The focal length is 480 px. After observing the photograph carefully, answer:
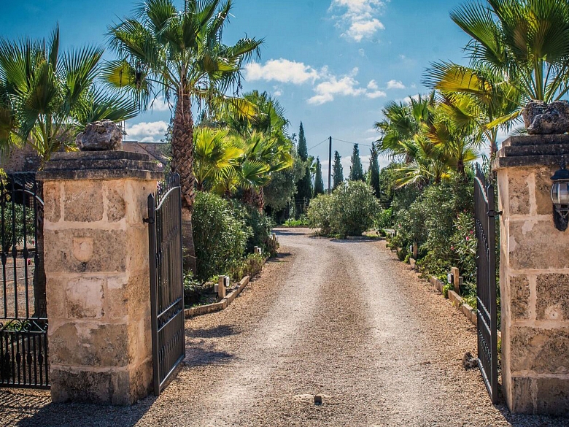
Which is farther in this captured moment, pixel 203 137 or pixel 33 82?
pixel 203 137

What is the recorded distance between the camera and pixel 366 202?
24.0 m

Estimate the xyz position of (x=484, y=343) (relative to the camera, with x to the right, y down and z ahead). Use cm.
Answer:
(201, 131, 472)

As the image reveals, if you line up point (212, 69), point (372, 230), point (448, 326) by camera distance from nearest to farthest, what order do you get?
1. point (448, 326)
2. point (212, 69)
3. point (372, 230)

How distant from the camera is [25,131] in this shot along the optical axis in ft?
21.1

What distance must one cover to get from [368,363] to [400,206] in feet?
48.3

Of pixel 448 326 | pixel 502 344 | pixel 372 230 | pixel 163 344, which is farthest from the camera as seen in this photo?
pixel 372 230

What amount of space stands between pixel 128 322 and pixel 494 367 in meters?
3.22

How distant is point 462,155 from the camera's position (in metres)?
11.9

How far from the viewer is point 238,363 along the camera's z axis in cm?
577

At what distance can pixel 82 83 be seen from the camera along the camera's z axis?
22.5 feet

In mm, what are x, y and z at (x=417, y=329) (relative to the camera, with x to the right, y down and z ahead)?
(2026, 1765, 7181)

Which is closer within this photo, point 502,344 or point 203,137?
point 502,344

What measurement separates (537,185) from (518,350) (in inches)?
53.4

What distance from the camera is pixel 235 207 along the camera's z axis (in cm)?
1488

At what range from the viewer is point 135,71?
910cm

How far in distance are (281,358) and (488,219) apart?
10.1 ft

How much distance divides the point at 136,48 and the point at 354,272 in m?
7.73

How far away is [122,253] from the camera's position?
4.25 metres

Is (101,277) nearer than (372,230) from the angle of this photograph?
Yes

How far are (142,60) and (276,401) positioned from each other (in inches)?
274

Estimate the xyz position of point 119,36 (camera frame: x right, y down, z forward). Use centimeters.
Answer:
(-302, -324, 901)

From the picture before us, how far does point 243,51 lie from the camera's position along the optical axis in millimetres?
9942
